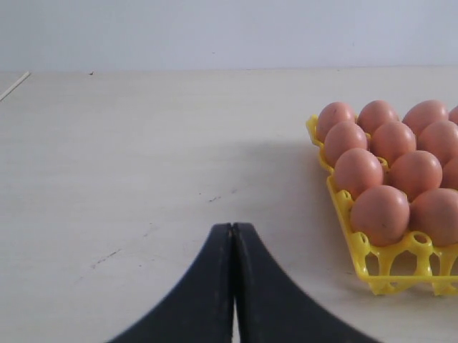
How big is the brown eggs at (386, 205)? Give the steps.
True span ≈ 4.3 cm
Edges: (367, 235), (397, 189)
Apparent span = √((397 - 367)² + (235 - 189)²) = 55 px
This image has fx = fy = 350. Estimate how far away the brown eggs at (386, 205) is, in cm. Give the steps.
Distance = focal length × true span / apparent span = 350 × 4.3 / 55 = 27.4 cm
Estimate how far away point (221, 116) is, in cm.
52.4
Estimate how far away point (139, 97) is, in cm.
57.7
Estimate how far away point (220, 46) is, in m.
0.64
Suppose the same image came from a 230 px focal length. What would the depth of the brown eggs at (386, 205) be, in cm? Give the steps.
Distance = focal length × true span / apparent span = 230 × 4.3 / 55 = 18.0 cm
